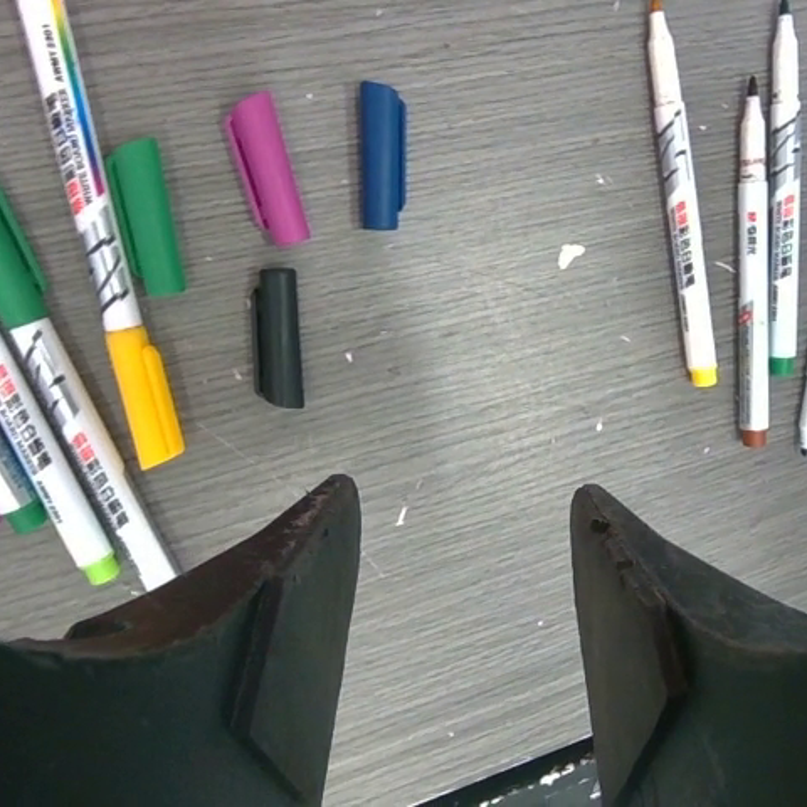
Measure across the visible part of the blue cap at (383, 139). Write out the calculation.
Actual size ≈ 4.1 cm
Opposite edges: (383, 84), (383, 229)
Size in pixels = 229 - 84 = 145 px
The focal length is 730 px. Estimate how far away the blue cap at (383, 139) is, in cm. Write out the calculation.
Distance from the camera = focal length · actual size / size in pixels = 730 · 4.1 / 145 = 20.6 cm
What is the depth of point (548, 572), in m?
0.271
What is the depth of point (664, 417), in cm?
27.4
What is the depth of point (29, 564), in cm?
21.2
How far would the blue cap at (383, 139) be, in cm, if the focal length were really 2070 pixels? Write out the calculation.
Distance from the camera = focal length · actual size / size in pixels = 2070 · 4.1 / 145 = 58.5 cm
